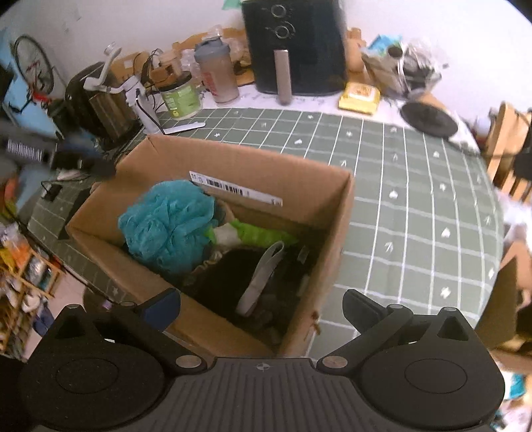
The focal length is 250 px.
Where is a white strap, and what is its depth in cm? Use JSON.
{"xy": [272, 255], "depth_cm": 27.0}
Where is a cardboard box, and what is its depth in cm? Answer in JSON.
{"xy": [315, 192], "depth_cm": 22.3}
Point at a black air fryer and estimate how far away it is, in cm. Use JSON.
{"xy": [298, 36], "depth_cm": 42.5}
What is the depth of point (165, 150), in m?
0.280
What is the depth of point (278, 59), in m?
0.447
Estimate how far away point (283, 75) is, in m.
0.475
